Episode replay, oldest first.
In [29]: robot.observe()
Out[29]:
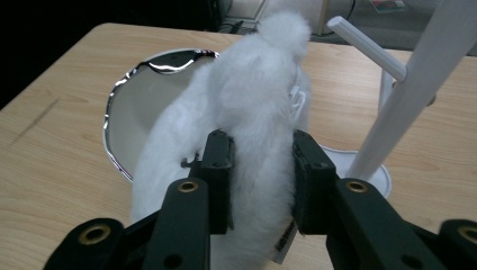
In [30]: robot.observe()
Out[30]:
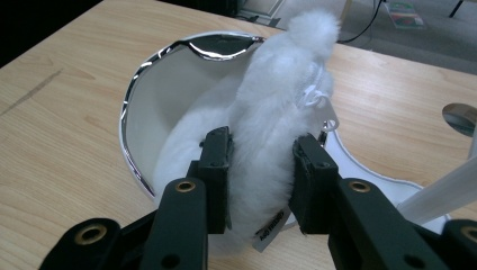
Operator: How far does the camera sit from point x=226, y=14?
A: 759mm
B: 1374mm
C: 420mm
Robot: B: 1374mm
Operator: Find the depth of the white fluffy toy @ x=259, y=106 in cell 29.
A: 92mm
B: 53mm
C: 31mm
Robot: A: 92mm
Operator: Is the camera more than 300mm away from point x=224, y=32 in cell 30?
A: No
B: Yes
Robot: A: No
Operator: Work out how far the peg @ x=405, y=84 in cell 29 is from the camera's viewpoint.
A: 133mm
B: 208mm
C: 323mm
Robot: A: 133mm
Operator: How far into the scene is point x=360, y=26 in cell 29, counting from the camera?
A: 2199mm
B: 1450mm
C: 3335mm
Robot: B: 1450mm
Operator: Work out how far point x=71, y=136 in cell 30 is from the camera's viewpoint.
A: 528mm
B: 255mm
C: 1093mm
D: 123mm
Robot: B: 255mm
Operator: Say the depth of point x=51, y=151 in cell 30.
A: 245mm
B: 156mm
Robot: A: 245mm
